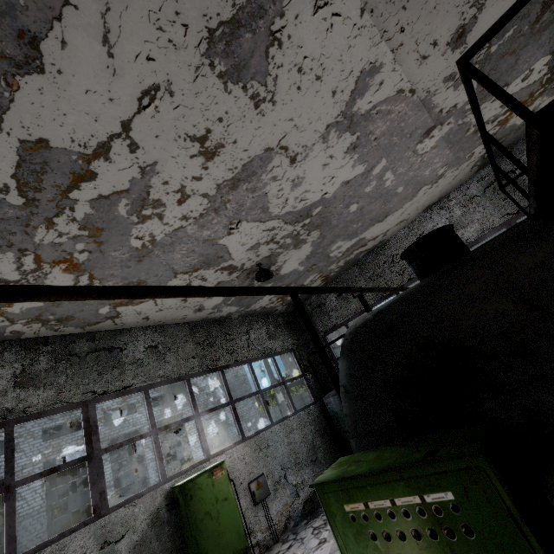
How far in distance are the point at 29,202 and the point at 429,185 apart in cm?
953

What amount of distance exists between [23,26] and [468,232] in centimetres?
1091

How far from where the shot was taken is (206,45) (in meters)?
3.22

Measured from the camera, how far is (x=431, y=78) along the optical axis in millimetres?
4969

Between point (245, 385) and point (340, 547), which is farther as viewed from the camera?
point (245, 385)

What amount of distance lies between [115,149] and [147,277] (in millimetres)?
3454

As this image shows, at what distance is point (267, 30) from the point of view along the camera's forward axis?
335 centimetres

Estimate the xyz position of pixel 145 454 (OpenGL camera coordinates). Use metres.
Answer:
(-12.58, -17.07, -26.58)

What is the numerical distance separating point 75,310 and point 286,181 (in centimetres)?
579

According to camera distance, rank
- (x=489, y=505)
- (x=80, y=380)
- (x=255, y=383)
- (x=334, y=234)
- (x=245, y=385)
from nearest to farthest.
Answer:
1. (x=489, y=505)
2. (x=80, y=380)
3. (x=334, y=234)
4. (x=255, y=383)
5. (x=245, y=385)

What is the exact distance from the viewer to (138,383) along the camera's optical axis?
7773 mm

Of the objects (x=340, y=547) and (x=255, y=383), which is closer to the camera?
(x=340, y=547)

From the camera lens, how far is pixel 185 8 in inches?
113

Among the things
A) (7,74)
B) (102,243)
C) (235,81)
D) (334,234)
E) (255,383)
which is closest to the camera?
(7,74)

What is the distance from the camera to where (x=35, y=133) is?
3.29 m

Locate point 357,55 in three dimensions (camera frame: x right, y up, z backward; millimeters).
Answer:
(1187, 3244, -4062)

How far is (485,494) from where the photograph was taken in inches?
57.7

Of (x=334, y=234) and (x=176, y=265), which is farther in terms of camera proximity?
(x=334, y=234)

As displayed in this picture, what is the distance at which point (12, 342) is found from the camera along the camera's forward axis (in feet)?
21.5

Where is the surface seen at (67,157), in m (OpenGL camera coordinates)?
(-2.75, 1.58, -3.65)

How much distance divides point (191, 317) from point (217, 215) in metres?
5.07

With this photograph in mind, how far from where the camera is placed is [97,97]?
3.23 meters

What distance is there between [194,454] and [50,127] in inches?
1324
